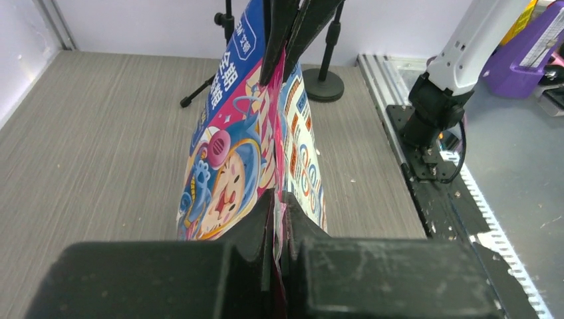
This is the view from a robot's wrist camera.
line length the spot at column 76, row 236 to the spot at column 348, row 220 (millimeters): 393
distance from camera to the spot at column 258, row 58 (millimeters): 199
closer: the spot at column 147, row 169 or the spot at column 76, row 236: spot at column 76, row 236
depth reading for the spot at column 98, row 59 (millimeters): 646
